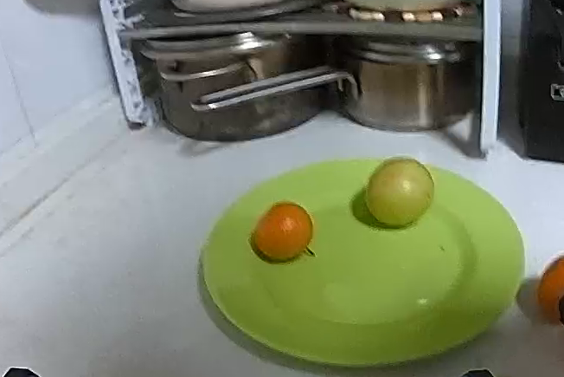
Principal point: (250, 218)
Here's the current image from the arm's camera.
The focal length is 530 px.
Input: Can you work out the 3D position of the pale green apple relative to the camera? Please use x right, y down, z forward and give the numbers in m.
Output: (0.106, -0.025, 0.363)
